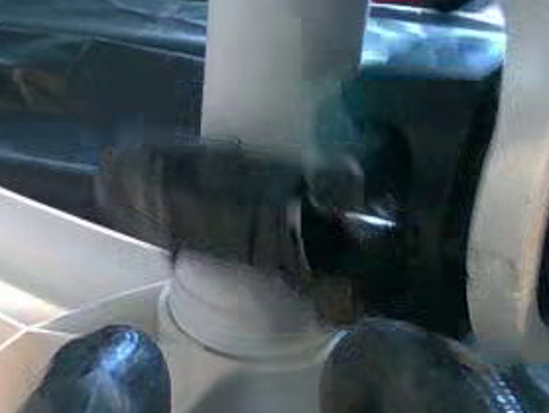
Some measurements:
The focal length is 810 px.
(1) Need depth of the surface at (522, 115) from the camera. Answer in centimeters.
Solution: 13.1 cm
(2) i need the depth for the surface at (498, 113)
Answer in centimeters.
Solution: 13.6 cm
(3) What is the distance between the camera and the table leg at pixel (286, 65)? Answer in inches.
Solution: 7.0 in
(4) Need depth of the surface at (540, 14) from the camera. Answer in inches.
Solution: 5.1 in
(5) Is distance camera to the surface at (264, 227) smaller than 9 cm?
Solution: Nope
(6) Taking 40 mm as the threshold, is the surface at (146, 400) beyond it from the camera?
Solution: Yep
